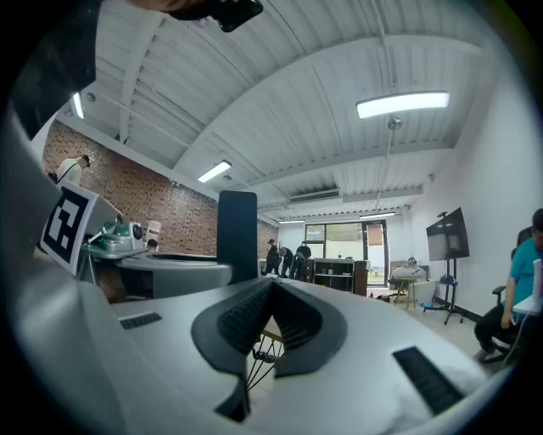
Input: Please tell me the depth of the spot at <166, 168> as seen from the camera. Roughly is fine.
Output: around 9ft
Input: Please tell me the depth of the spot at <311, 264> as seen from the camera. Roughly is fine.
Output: around 7ft
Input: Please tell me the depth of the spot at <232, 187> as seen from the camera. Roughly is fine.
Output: around 12ft
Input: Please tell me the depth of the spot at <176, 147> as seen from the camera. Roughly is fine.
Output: around 7ft
